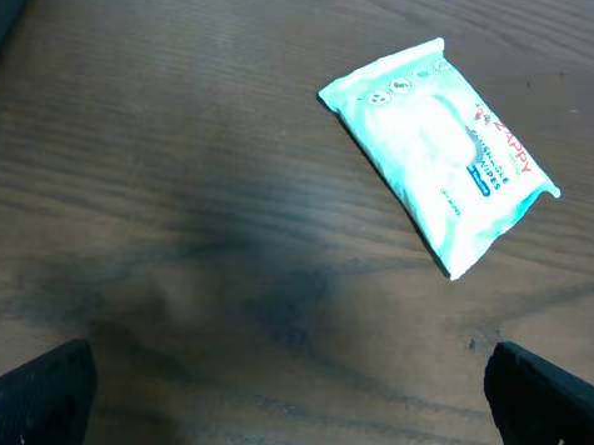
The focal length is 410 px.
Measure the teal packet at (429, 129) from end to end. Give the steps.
Actual size: about 12.1 cm
Endpoints: (379, 60), (504, 233)
Size in pixels = sqrt((504 - 379)^2 + (233 - 60)^2) = 213 px
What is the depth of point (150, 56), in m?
0.228
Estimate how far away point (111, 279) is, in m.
0.179
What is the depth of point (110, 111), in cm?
20.9
